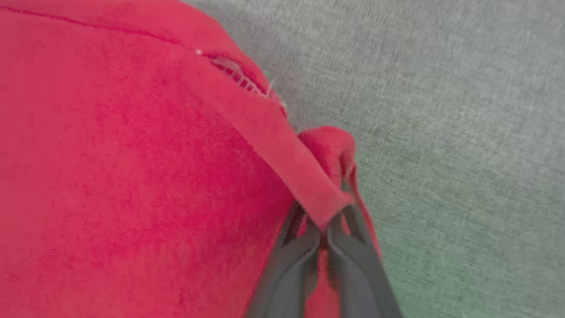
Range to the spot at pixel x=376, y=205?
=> ~13.8cm
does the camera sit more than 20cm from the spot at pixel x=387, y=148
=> no
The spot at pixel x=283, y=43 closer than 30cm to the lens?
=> yes
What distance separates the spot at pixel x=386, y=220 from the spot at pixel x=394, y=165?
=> ~2.2cm
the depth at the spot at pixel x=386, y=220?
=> ~13.7cm
